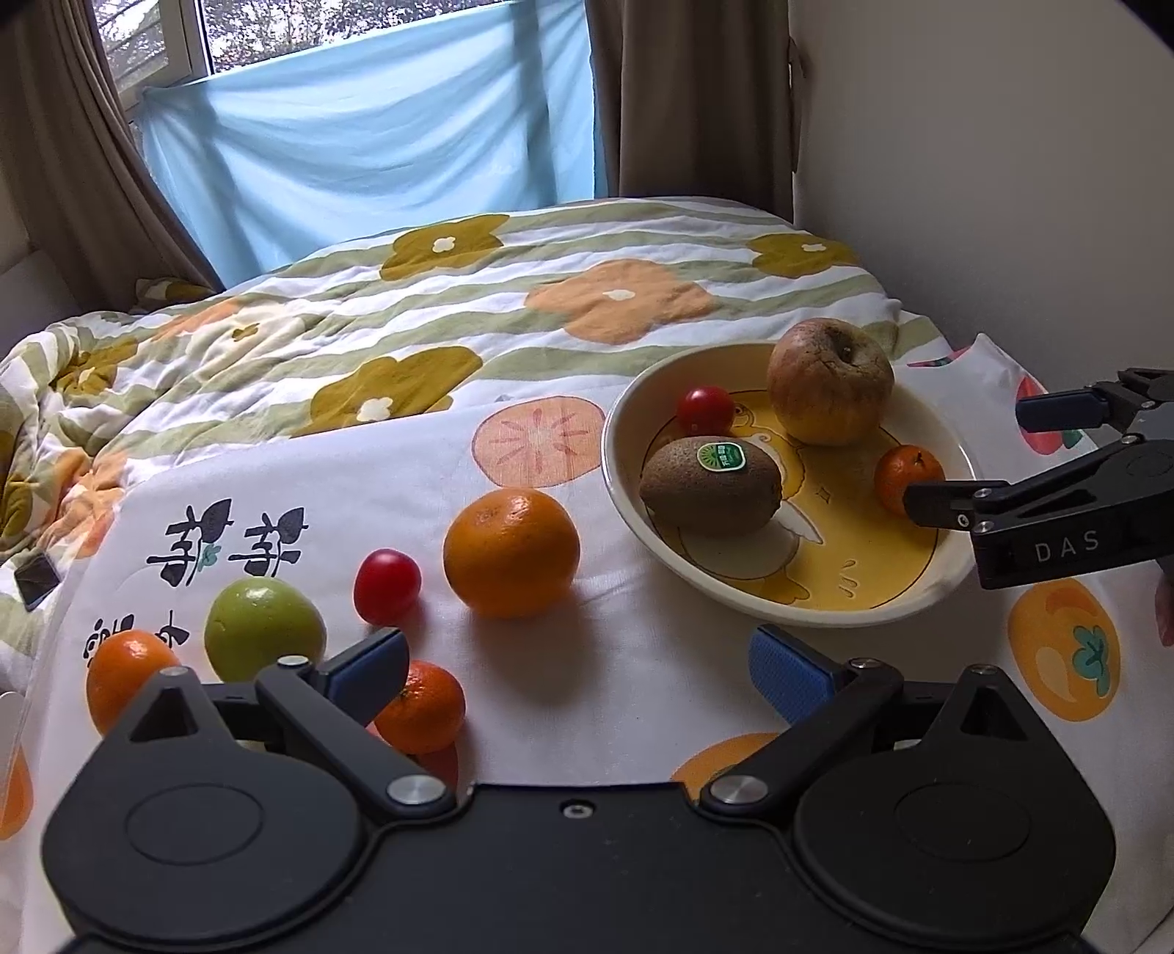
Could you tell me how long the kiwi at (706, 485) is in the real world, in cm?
6.4
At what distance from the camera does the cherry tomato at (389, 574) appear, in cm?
23.3
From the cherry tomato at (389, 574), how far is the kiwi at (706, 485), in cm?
14.5
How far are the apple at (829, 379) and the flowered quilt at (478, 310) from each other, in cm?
68.6
